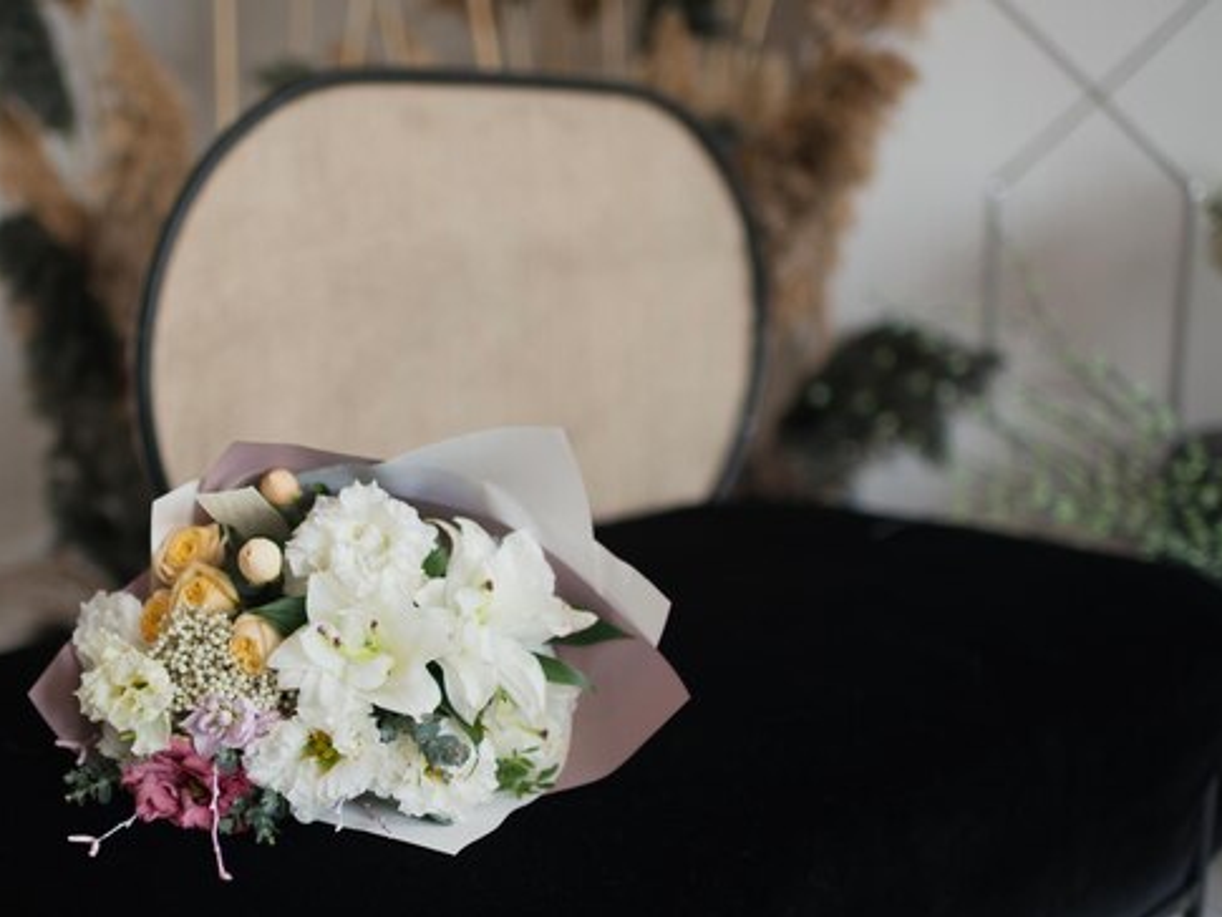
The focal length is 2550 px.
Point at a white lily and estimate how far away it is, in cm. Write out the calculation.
Position in the image: (497, 618)
Endpoints: (487, 532), (515, 704)
Span in pixels = sqrt((515 - 487)**2 + (704 - 532)**2) = 174 px
Real span ~ 10.3 cm
Distance = focal length * real span / span in pixels = 2550 * 10.3 / 174 = 150.9 cm
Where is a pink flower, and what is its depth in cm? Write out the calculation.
Position in the image: (182, 787)
Endpoints: (122, 779), (245, 792)
Span in pixels = sqrt((245 - 122)**2 + (792 - 779)**2) = 124 px
Real span ~ 7.3 cm
Distance = focal length * real span / span in pixels = 2550 * 7.3 / 124 = 150.1 cm
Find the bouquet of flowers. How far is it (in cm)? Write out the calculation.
Position in the image: (361, 646)
Endpoints: (34, 696), (663, 600)
Span in pixels = sqrt((663 - 34)**2 + (696 - 600)**2) = 636 px
Real span ~ 37.9 cm
Distance = focal length * real span / span in pixels = 2550 * 37.9 / 636 = 152.0 cm
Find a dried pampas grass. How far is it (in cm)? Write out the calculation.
Position in the image: (812, 202)
Endpoints: (757, 484), (847, 41)
Span in pixels = sqrt((847 - 757)**2 + (484 - 41)**2) = 452 px
Real span ~ 55.2 cm
Distance = focal length * real span / span in pixels = 2550 * 55.2 / 452 = 311.4 cm
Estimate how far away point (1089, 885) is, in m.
1.831
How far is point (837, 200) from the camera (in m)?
3.113
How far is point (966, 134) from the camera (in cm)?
322.8
